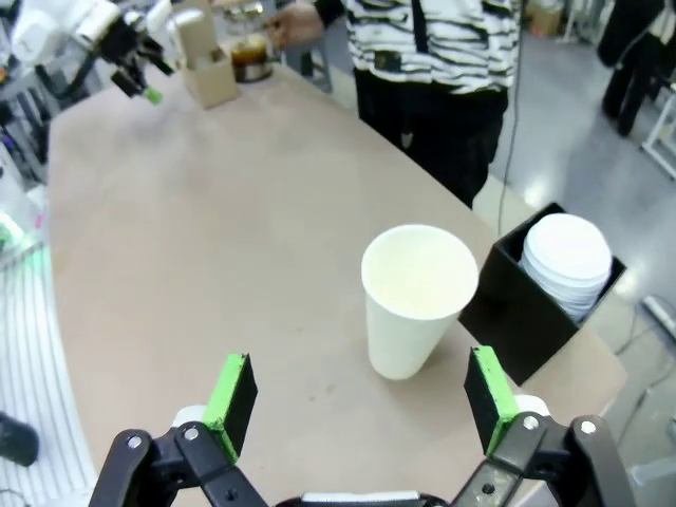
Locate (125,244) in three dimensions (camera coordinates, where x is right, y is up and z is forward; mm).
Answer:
(-320, 26, 517)

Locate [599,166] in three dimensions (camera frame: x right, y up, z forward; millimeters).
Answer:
(1686, 616, 2022)

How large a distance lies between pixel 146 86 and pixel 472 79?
1.784ft

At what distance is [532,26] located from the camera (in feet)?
11.348

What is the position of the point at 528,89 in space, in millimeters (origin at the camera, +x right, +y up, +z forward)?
(1533, 1389, 2611)

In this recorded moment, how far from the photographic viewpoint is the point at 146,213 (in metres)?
0.554

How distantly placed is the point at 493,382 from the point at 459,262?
204mm

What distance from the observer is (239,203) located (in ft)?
1.835

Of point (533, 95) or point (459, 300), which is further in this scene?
point (533, 95)

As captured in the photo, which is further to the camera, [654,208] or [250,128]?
[654,208]

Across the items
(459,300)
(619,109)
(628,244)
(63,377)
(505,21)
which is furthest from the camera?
(619,109)

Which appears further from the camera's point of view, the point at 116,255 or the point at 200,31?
the point at 200,31

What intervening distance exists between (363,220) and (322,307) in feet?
0.492

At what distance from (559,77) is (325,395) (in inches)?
144.37

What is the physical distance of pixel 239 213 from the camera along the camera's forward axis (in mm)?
548

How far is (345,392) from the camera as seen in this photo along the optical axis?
1.278ft

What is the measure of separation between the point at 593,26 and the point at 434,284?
17.913 feet

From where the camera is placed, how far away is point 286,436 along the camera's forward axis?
0.360 metres

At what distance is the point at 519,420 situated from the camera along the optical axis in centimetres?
8.9

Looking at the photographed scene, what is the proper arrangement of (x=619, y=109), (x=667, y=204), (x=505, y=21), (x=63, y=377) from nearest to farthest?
1. (x=505, y=21)
2. (x=63, y=377)
3. (x=667, y=204)
4. (x=619, y=109)

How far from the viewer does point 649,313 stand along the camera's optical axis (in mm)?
1384

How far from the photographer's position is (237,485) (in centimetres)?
7.4

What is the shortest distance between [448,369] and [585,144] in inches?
99.94
